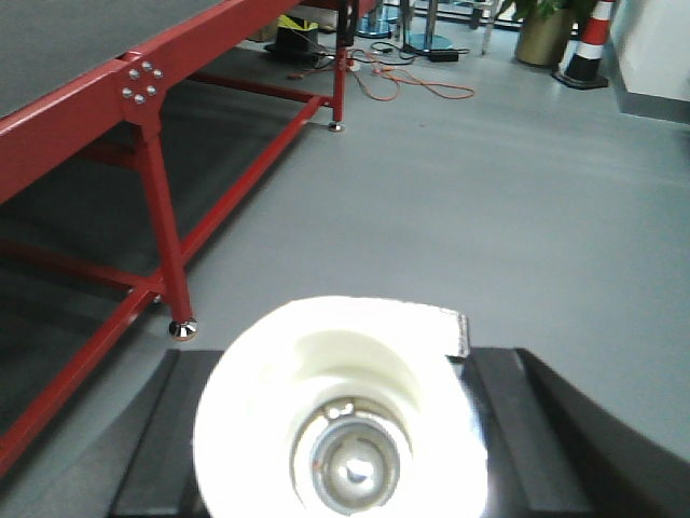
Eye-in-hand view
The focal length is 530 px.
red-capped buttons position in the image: no red-capped buttons in view
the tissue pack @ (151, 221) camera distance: not in the image
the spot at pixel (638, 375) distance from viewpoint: 1.48 metres
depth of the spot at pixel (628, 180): 2.28 metres
